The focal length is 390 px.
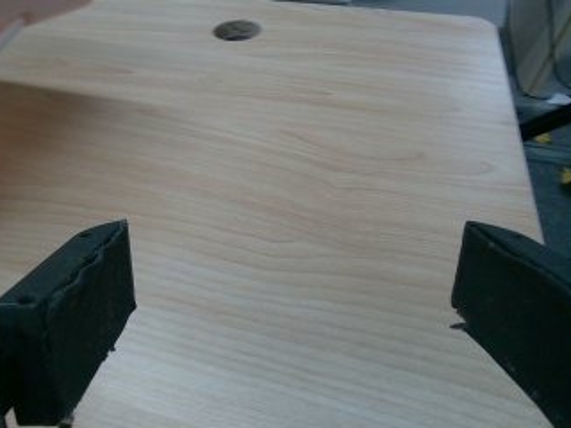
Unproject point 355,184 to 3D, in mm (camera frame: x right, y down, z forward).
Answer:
(44, -18, 247)

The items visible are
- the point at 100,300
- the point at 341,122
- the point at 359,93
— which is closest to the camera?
the point at 100,300

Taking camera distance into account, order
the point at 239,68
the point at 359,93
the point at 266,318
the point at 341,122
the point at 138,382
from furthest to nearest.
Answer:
the point at 239,68 > the point at 359,93 > the point at 341,122 > the point at 266,318 > the point at 138,382

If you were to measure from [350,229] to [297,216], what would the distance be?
0.03 meters

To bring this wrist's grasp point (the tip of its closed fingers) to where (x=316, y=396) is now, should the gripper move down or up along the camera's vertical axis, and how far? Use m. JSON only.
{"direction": "down", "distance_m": 0.069}

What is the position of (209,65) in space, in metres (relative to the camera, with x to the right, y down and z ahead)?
(-0.070, -0.136, 0.350)

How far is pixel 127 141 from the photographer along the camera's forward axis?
10.73 inches

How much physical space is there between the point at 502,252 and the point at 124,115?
0.941 ft

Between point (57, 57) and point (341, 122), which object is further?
point (57, 57)

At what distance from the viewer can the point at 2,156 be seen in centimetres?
26.1

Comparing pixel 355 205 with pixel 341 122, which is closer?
pixel 355 205

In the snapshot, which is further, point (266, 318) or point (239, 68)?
point (239, 68)

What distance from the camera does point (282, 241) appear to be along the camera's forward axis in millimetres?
215

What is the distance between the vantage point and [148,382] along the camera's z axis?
162mm

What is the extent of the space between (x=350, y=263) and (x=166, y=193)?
11.9 cm

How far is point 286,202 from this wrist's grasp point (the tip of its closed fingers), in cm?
12.3

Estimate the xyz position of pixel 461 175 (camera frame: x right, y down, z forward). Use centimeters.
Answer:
(11.1, -2.4, 25.4)

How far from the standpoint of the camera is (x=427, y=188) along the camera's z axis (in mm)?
245

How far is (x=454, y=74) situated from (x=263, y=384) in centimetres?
30.2

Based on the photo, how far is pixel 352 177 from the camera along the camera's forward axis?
25.1 cm

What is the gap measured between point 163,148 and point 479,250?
22.8cm

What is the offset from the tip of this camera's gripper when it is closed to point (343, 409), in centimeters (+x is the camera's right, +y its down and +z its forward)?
(2.2, 7.2, 4.5)

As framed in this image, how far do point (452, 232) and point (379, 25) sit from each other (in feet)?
0.91

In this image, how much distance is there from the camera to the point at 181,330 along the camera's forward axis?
0.18 m

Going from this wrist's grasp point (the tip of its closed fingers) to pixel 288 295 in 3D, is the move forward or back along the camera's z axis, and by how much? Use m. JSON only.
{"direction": "forward", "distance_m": 0.079}

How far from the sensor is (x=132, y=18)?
42.6cm

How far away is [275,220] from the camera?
0.23m
